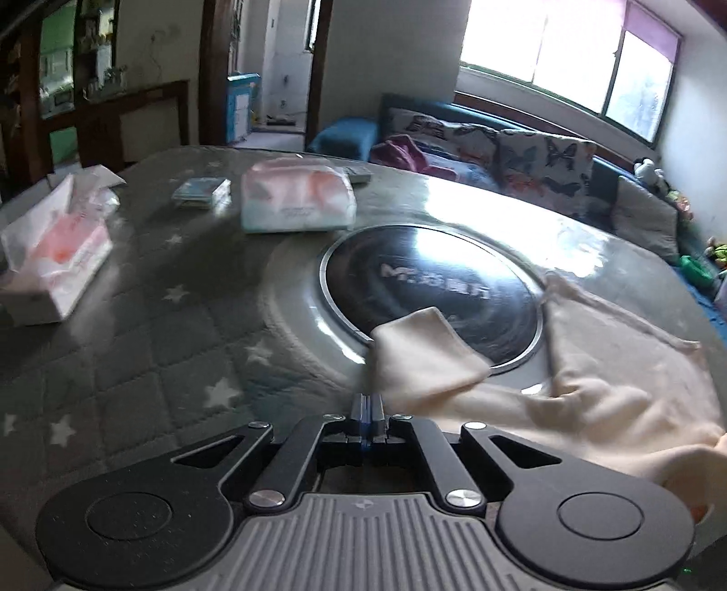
- Let me know the depth of the cream garment seen at x=613, y=395.
- Around 245 mm.
- Depth ordering question: the surface at x=148, y=169 in front of the quilt-covered table seen at x=150, y=328 relative to the camera?
- No.
- Range to the surface at x=357, y=100?
- Around 1628 mm.
- Is the surface at x=248, y=306 less than 400 mm out from the lens?
- Yes.
- Depth of the surface at x=636, y=392 from the viewer?
- Around 251 mm.
